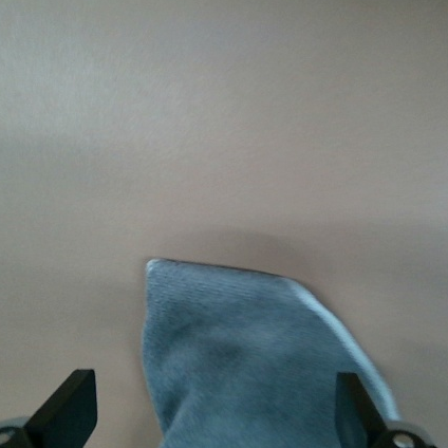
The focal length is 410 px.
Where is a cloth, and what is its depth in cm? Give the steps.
Position in the image: (245, 353)
Endpoints: (145, 372), (377, 372)
Size in pixels = 377 - 145 = 232 px
Real size ≈ 12.9 cm
Depth = focal length × real size / size in pixels = 410 × 12.9 / 232 = 22.8 cm
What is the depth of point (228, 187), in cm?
21.5
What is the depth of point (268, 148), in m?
0.21
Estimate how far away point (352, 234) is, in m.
0.22
